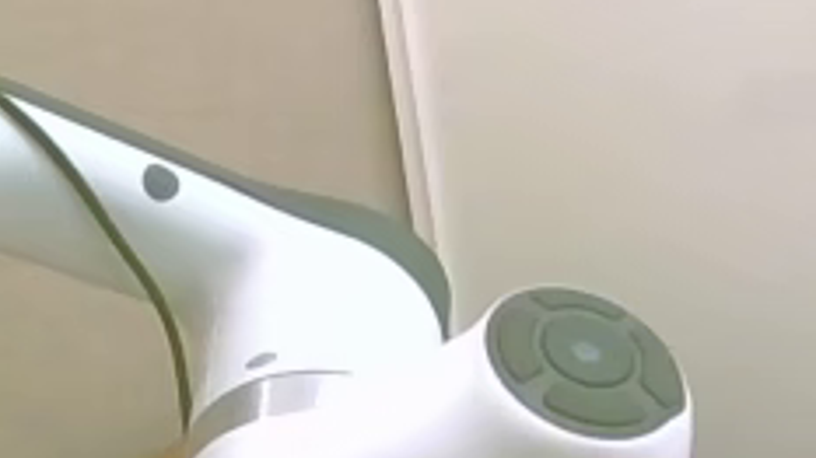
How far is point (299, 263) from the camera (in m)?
0.513
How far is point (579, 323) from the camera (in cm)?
45.9
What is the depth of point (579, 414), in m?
0.431
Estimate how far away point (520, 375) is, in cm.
43.6
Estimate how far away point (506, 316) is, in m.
0.454
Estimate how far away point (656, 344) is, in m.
0.464
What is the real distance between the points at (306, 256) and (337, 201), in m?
0.034
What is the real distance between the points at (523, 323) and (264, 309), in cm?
10.6
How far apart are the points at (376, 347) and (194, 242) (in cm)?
8.2
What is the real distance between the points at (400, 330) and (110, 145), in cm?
12.4
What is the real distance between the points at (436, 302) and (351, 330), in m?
0.058
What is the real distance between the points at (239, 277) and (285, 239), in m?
0.023
